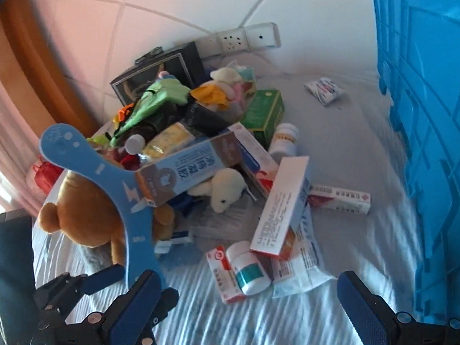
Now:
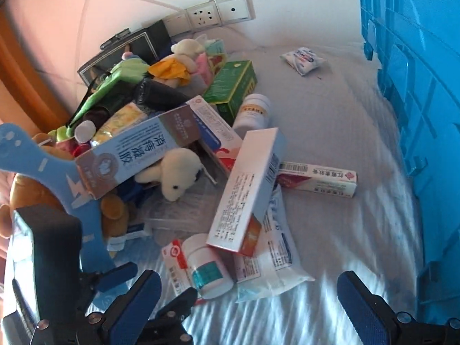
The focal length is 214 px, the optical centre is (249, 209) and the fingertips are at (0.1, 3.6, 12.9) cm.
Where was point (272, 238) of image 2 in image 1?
[304, 245]
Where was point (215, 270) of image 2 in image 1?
[257, 271]
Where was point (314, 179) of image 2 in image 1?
[336, 200]
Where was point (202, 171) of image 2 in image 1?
[245, 189]
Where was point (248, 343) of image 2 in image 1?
[280, 333]
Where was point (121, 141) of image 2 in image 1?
[179, 158]
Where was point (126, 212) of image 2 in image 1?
[173, 220]
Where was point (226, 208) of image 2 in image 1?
[268, 220]
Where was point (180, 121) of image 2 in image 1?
[226, 145]
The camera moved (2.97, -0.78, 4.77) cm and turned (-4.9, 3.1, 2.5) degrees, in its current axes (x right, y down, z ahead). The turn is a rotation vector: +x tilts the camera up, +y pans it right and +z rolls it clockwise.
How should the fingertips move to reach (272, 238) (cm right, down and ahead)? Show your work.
Same point in image 1: (304, 245)
Lens distortion: too large to triangulate
Depth ≈ 19.4 cm
Right of the camera = (x - centre x) · depth / focal length = (272 - 249) · 19.4 / 214 = 2.1 cm
Down from the camera = (y - centre y) · depth / focal length = (238 - 209) · 19.4 / 214 = 2.6 cm
Offset = (right, down, depth) - fingertips = (2.1, 2.6, 19.4) - (0.1, 3.6, 12.9) = (2.0, -1.0, 6.5) cm
If I closed now, would that point be between the fingertips? no
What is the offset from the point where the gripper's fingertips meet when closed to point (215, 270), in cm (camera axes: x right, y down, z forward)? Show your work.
Same point in image 1: (257, 271)
Lens distortion: small
Without the rotation = (257, 271) rotated by (4.9, -3.1, -2.5) degrees = (248, 251)
Shift in x = 248 - 215 = 33 px
Pixels from centre = 248 - 249 = -1 px
Depth = (focal length · move right - pixels from centre · move ahead) / shift = (214 · 2.97 - (-1) · 4.77) / 33 = (635.58 - (-4.77)) / 33 = 640.35 / 33 = 19.4 cm
Right of the camera ≈ -3.1 cm
Down from the camera ≈ 5.8 cm
Offset = (right, down, depth) - fingertips = (-3.1, 5.8, 19.4) - (0.1, 3.6, 12.9) = (-3.2, 2.2, 6.5) cm
If I closed now, would that point be between the fingertips? no
